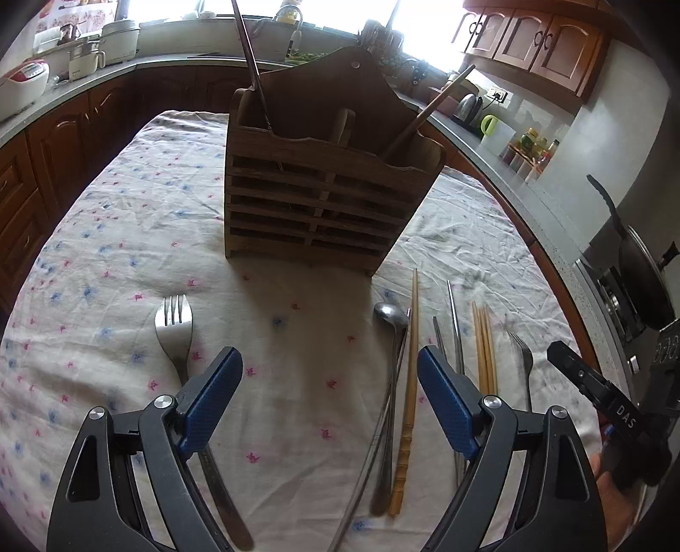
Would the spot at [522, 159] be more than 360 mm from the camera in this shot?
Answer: Yes.
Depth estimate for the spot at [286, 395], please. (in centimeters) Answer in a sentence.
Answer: The estimated depth of the spot at [286, 395] from the camera is 15.9 cm.
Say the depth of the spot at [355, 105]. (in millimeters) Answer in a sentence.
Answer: From the viewpoint of this photo, the spot at [355, 105] is 175 mm away.
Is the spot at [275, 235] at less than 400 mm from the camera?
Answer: Yes.
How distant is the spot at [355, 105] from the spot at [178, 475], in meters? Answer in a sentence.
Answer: The estimated distance from the spot at [355, 105] to the spot at [178, 475] is 0.235 m.
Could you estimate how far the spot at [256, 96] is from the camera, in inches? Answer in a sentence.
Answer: The spot at [256, 96] appears at a camera distance of 5.9 in.
